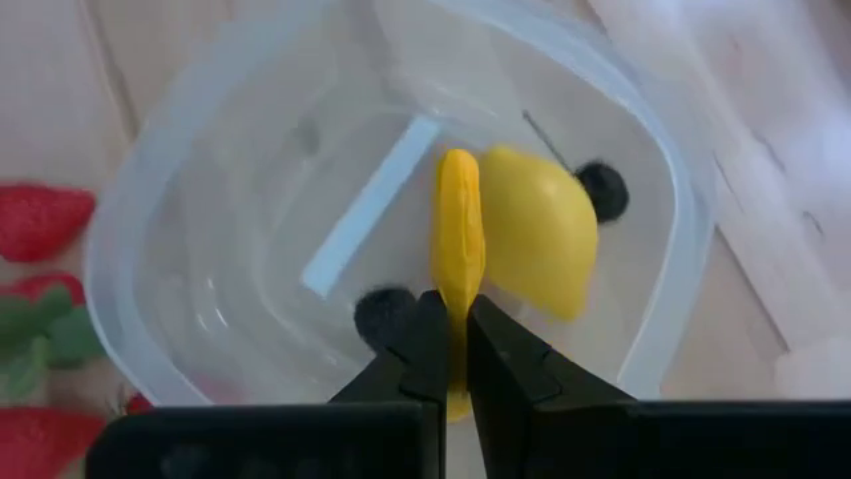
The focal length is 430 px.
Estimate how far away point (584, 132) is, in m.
0.187
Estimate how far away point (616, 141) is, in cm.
18.7
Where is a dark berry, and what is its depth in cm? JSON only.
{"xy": [601, 178], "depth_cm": 15.8}
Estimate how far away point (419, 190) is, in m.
0.179
